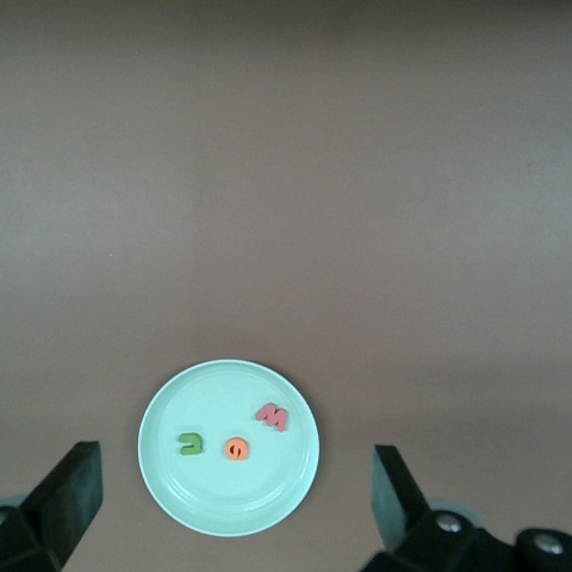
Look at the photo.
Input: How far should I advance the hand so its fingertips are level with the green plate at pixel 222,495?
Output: 13.2in
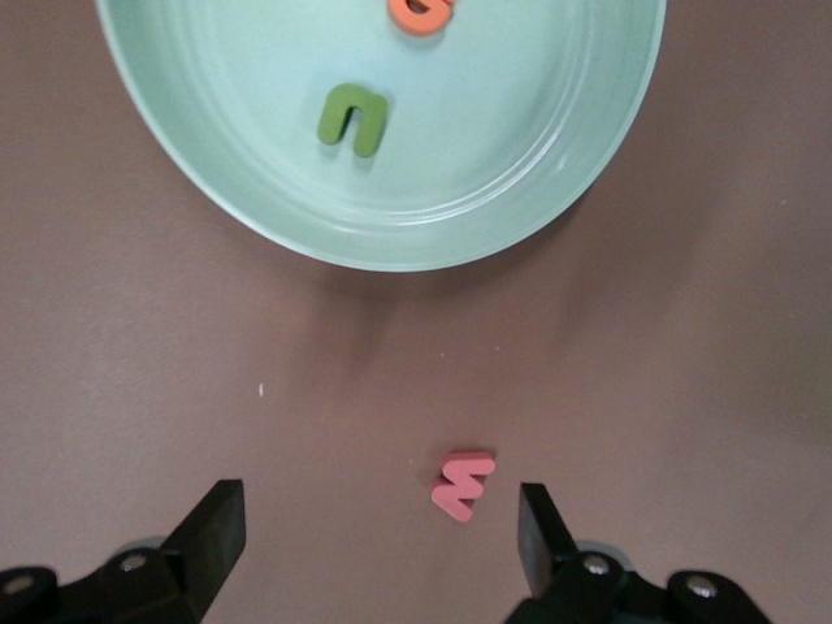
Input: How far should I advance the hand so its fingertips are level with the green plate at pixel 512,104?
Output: 2.3in
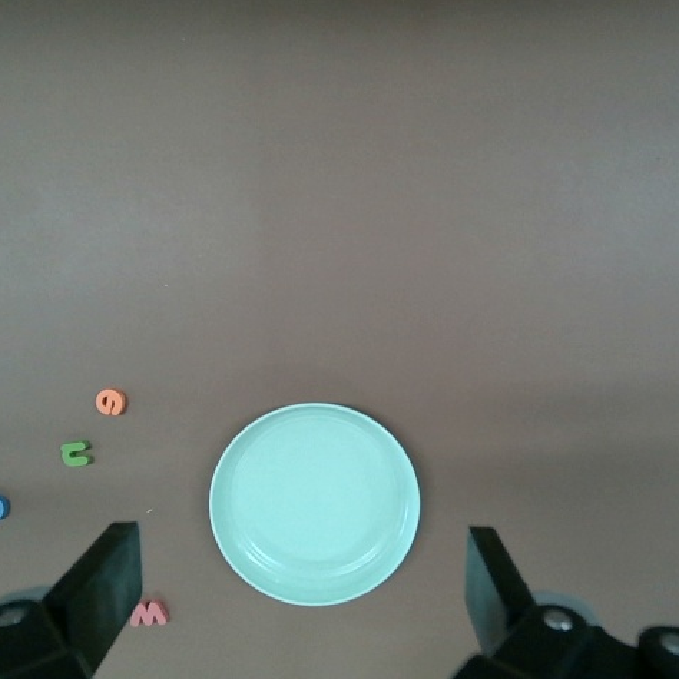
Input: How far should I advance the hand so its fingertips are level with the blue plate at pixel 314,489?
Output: 14.2in
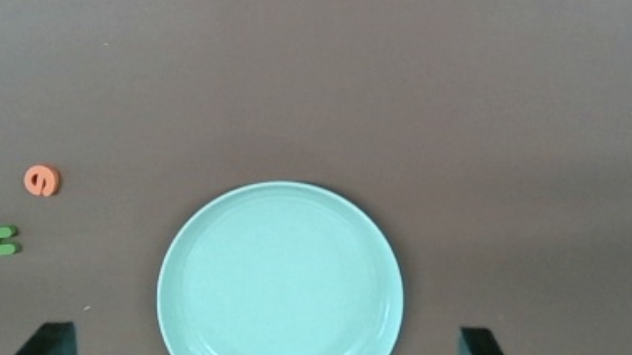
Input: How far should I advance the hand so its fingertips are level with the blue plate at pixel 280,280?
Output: 14.1in
